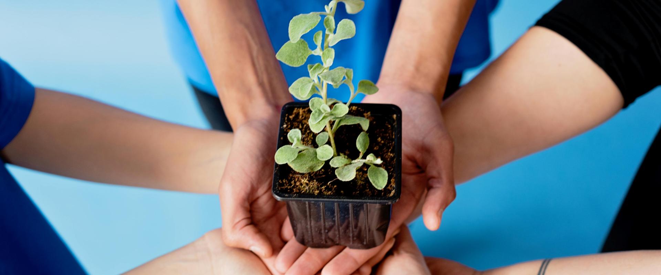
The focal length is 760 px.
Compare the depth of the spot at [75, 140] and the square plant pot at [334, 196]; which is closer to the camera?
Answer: square plant pot at [334, 196]
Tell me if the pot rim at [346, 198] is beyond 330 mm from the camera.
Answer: yep
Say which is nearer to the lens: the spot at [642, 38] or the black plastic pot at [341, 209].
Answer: black plastic pot at [341, 209]
